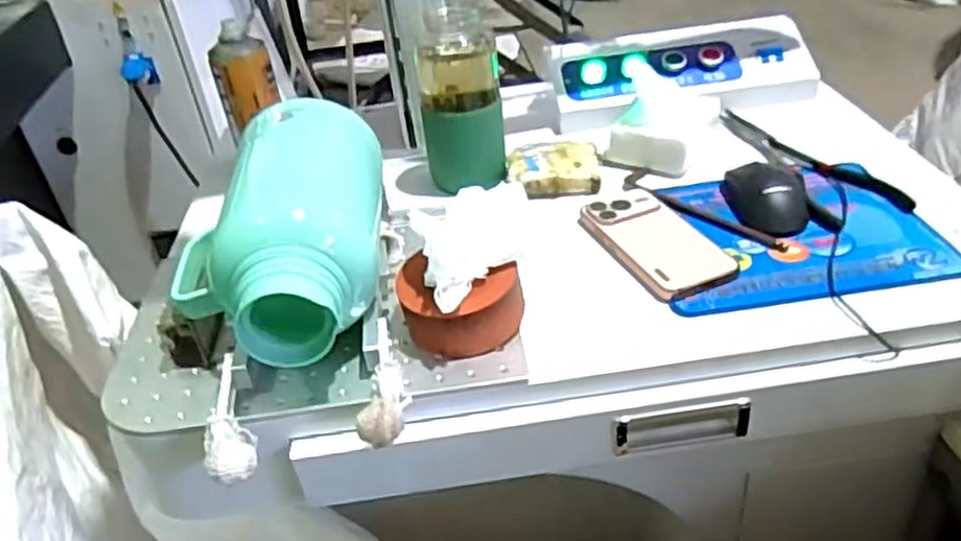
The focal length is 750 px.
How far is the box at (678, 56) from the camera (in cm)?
92.2
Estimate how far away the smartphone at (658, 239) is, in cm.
69.3
